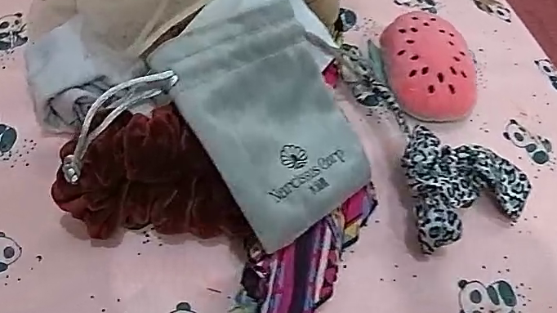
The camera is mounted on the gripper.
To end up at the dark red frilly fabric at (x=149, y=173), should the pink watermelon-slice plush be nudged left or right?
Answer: left
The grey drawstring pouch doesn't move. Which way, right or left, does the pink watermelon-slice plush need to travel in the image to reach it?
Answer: left
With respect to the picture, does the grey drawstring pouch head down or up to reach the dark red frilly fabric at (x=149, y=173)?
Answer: down
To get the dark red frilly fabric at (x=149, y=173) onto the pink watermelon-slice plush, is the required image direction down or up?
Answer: up
